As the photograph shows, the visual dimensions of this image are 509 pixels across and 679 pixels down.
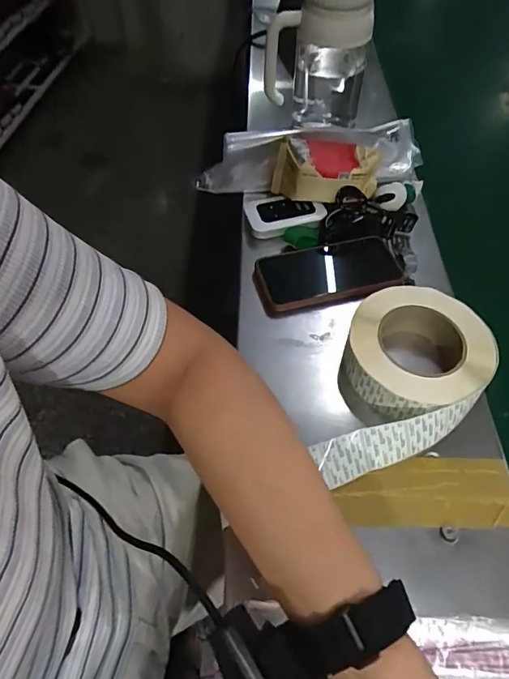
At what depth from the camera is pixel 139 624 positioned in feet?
1.251

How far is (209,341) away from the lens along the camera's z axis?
0.324 meters

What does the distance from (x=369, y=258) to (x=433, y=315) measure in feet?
0.397

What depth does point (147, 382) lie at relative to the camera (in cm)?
31.6

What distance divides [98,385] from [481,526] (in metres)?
0.322

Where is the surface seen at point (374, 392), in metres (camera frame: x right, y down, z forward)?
(0.110, 0.048, 0.425)

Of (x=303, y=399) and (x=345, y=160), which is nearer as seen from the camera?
(x=303, y=399)

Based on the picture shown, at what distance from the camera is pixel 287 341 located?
0.490m

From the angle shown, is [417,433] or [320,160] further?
[320,160]

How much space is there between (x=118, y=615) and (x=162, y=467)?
18.2 centimetres

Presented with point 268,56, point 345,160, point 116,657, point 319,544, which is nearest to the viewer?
point 319,544

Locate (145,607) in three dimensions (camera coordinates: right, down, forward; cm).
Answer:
(-9.2, 22.7, 39.4)

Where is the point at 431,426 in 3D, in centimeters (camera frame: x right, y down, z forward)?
(15.3, 7.5, 40.2)

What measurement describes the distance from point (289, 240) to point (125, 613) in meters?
0.411

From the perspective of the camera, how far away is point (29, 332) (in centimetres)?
24.0

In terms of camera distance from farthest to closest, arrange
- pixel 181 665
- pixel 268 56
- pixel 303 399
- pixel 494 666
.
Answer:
pixel 181 665, pixel 268 56, pixel 303 399, pixel 494 666

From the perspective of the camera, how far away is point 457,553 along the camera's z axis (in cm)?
36.9

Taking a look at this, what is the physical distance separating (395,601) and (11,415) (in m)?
0.234

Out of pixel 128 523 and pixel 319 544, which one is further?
pixel 128 523

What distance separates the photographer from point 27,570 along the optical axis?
220mm

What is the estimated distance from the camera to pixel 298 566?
0.848ft

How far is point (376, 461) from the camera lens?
40.4 centimetres

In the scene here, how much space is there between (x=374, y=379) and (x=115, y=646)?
0.978 ft
